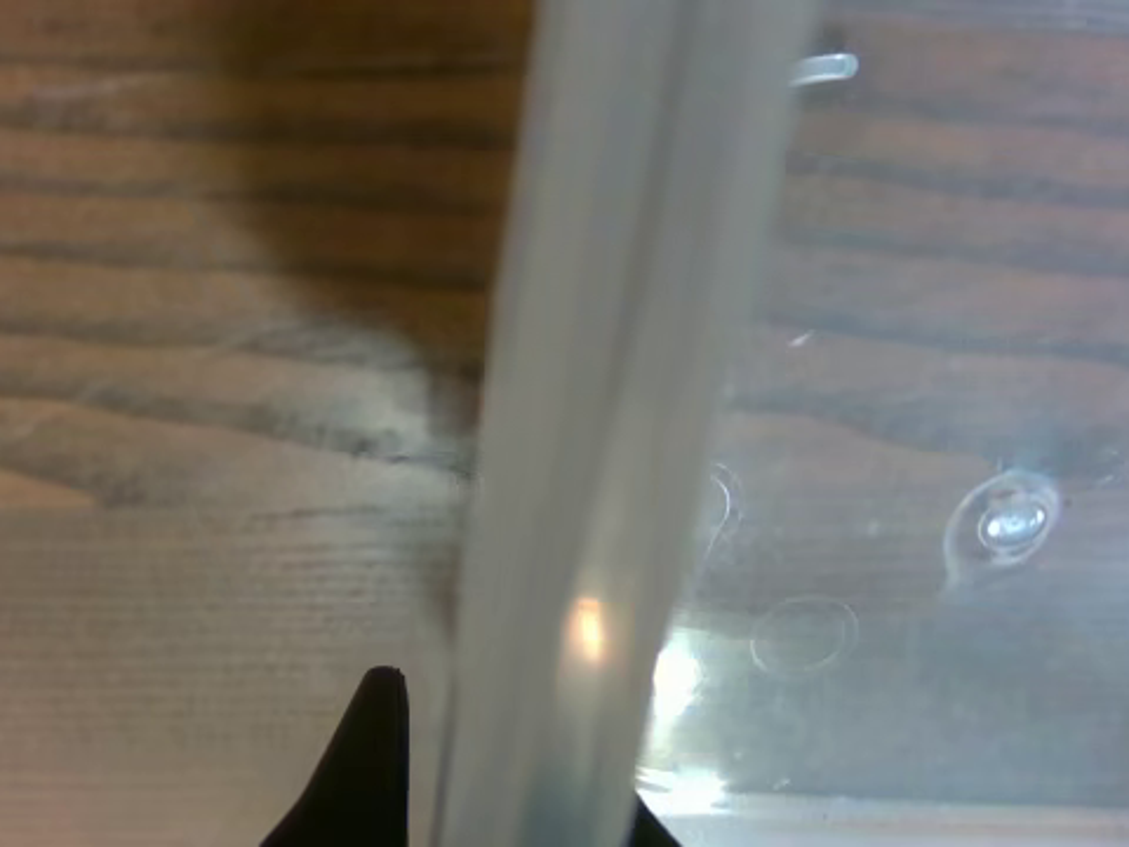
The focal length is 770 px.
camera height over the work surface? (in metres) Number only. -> 0.116
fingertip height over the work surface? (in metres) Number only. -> 0.045
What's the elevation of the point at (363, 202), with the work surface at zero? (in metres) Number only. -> 0.000
